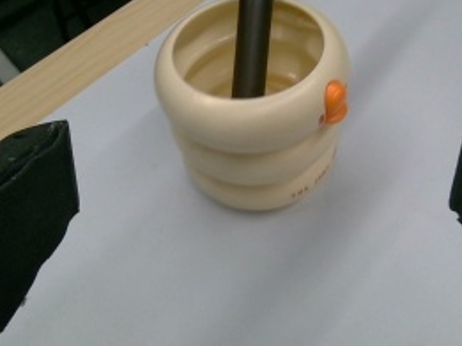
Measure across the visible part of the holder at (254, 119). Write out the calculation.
Real size ≈ 9.1 cm
Edges: (161, 104), (347, 104)
Apparent size = 347 - 161 = 186 px
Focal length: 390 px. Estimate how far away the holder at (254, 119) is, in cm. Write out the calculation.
Depth = focal length · real size / apparent size = 390 · 9.1 / 186 = 19.1 cm
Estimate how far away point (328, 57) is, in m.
0.184
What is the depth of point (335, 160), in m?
0.261
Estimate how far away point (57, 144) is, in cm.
8.5
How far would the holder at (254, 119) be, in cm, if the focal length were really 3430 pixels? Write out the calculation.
Depth = focal length · real size / apparent size = 3430 · 9.1 / 186 = 167.8 cm
